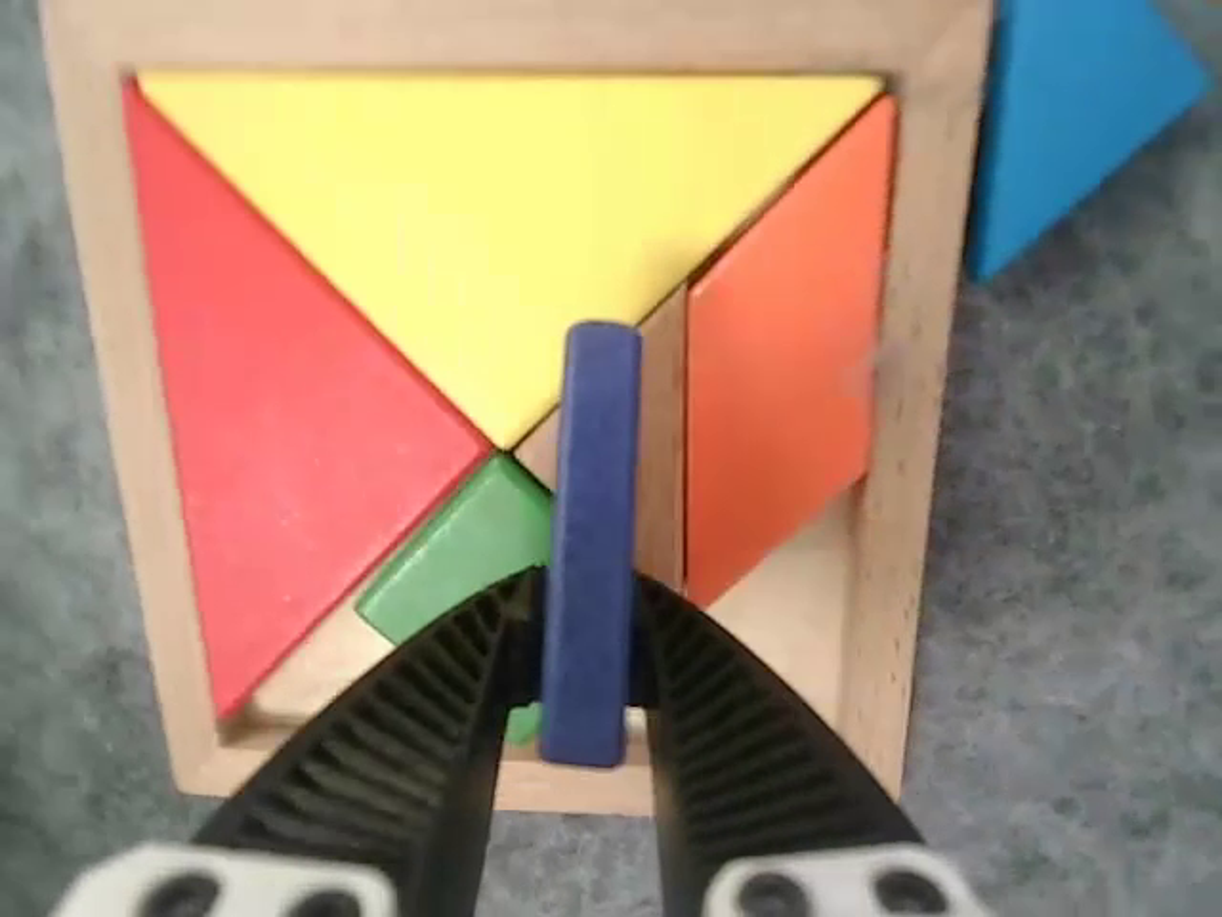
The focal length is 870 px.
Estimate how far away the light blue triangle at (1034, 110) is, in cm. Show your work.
Actual size ≈ 2.1 cm
Edge pixels: (991, 61), (1099, 185)
Size in pixels = √((1099 - 991)² + (185 - 61)²) = 164 px
Distance = focal length × actual size / size in pixels = 870 × 2.1 / 164 = 11.1 cm
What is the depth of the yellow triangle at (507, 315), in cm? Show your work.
Actual size ≈ 5.1 cm
Edge pixels: (507, 446), (509, 75)
Size in pixels = √((509 - 507)² + (446 - 75)²) = 371 px
Distance = focal length × actual size / size in pixels = 870 × 5.1 / 371 = 12.0 cm
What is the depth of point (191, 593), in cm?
14.4
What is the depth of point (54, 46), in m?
0.12
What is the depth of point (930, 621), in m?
0.14
